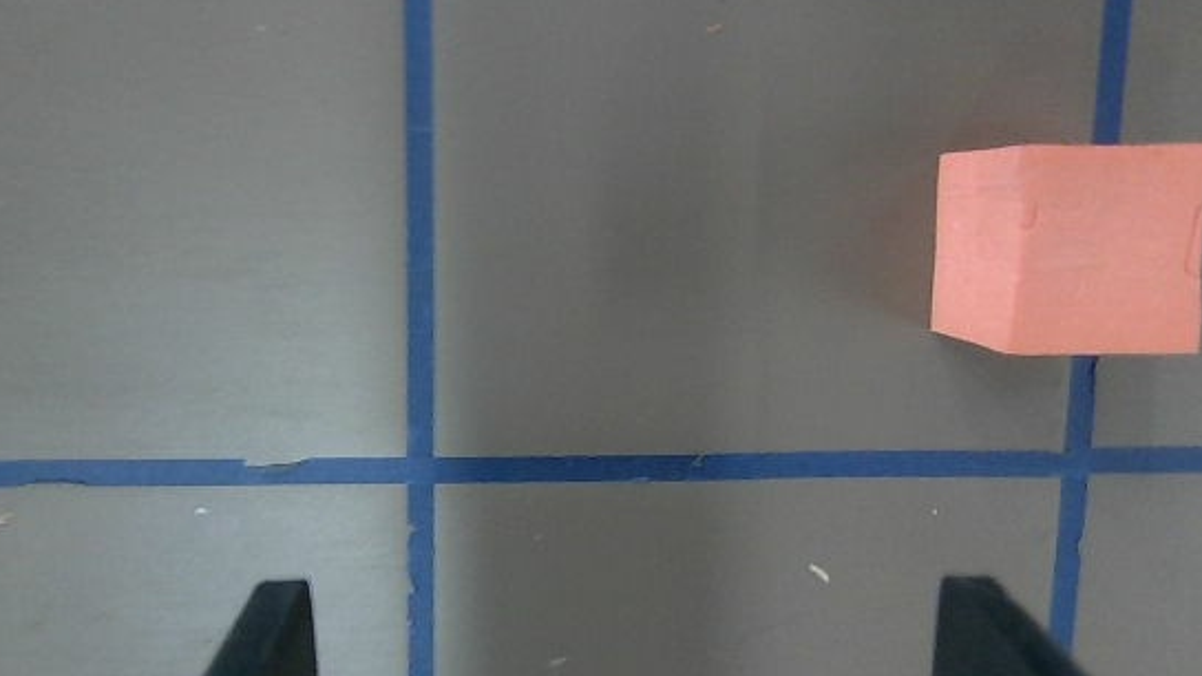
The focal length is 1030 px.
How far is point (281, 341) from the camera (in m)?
0.370
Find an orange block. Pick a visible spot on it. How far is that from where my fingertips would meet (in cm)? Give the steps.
Where the fingertips would meet: pixel (622, 607), depth ~ 15.9 cm
Orange block: pixel (1068, 244), depth ~ 30.9 cm
Forward = object depth - fingertip depth = 30.9 - 15.9 = 15.0 cm
Right of the fingertips ~ 14.4 cm
Down from the fingertips ~ -7.2 cm
Total distance = sqrt(forward**2 + right**2 + down**2) = sqrt(15.0**2 + 14.4**2 + (-7.2)**2) = 22.0 cm
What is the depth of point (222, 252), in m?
0.365
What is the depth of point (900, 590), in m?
0.388
